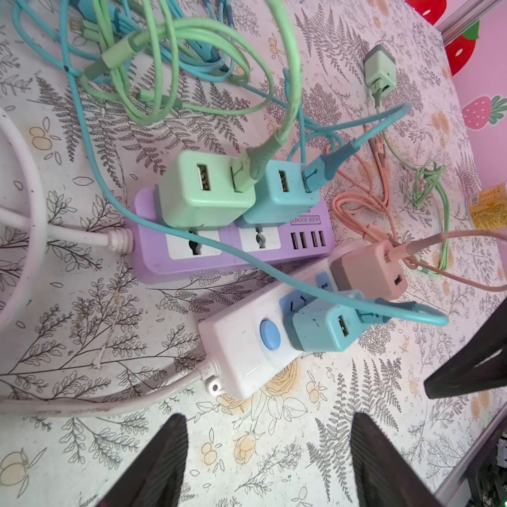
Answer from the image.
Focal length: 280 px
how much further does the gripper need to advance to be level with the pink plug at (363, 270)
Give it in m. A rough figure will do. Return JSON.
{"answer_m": 0.13}
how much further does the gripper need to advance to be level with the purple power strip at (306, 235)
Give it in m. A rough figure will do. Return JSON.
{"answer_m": 0.16}
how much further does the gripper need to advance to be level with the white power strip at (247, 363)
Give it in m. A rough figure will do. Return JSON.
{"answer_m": 0.07}
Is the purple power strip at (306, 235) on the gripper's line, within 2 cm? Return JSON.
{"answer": false}
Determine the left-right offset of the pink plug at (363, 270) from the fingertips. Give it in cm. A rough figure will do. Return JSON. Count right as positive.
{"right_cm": 7}
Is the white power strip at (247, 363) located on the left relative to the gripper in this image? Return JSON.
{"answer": true}
